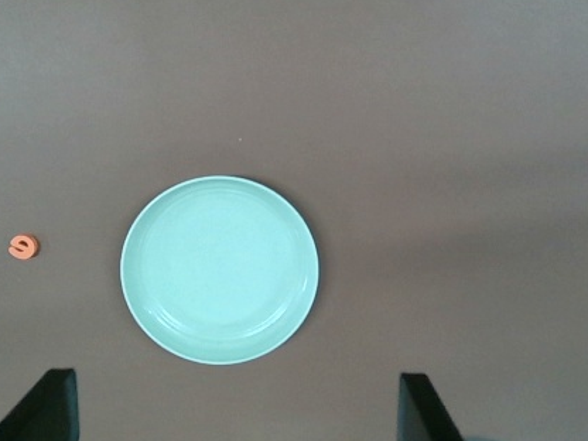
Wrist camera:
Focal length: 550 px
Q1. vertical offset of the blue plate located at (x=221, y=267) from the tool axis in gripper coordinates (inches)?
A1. Down by 2.8 inches.

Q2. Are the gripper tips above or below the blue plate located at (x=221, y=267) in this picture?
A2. Below.

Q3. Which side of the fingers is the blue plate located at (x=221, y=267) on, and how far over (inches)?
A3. Left by 1.8 inches.

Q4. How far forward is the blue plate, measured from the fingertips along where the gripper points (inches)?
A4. 15.7 inches.

